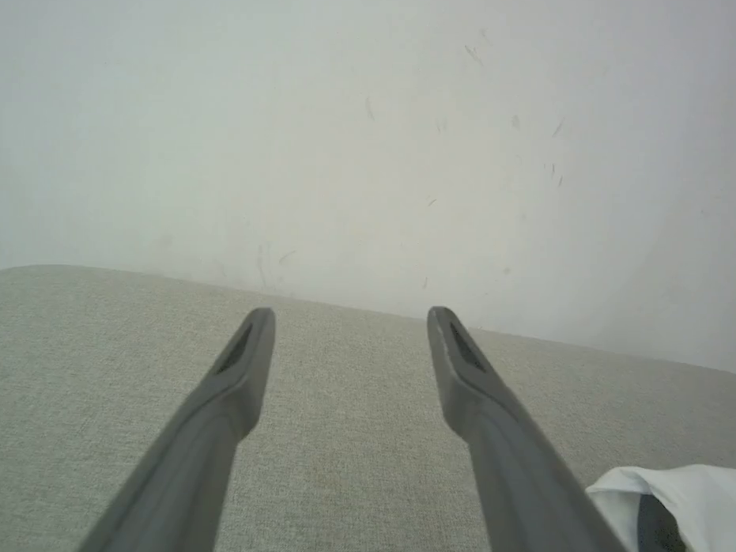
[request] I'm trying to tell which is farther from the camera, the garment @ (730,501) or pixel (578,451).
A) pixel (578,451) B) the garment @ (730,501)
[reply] A) pixel (578,451)
